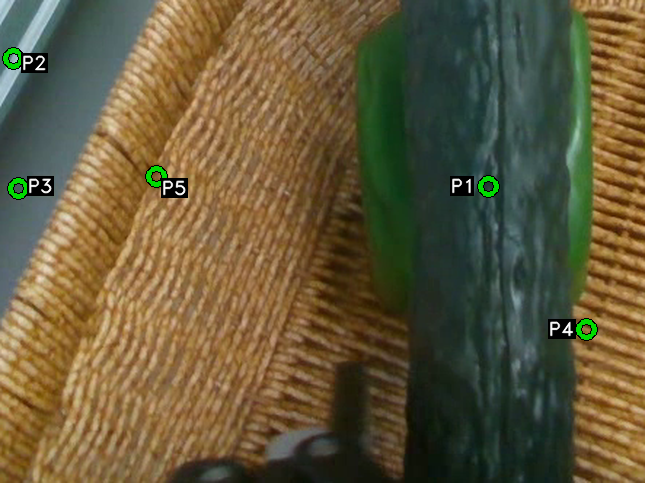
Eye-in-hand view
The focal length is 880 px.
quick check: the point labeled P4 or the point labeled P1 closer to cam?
point labeled P1
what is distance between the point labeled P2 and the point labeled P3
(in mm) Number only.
63
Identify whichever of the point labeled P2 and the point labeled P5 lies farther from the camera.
point labeled P2
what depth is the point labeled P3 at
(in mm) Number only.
422
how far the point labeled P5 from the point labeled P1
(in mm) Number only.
103
